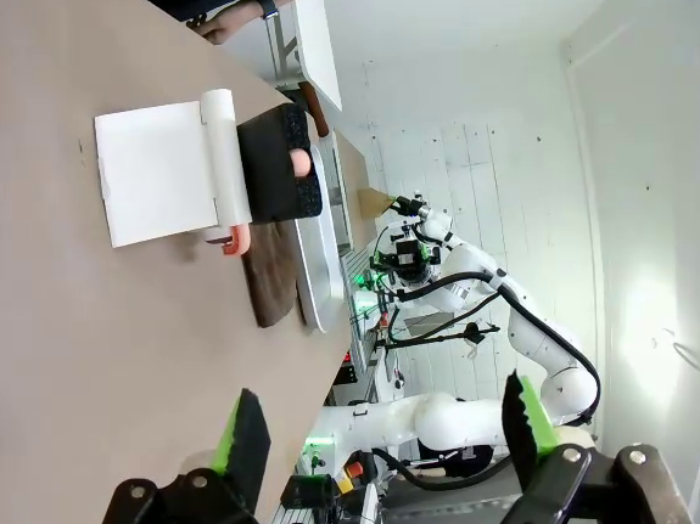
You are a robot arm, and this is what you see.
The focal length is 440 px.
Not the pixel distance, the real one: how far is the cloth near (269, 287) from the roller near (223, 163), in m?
0.29 m or so.

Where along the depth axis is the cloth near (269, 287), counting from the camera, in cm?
59 cm from the camera.

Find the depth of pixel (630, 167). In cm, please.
About 279 cm from the camera.

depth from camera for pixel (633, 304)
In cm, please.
About 302 cm from the camera.

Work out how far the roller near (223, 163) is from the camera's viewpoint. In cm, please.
Depth: 32 cm.

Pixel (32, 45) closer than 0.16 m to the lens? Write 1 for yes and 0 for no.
0

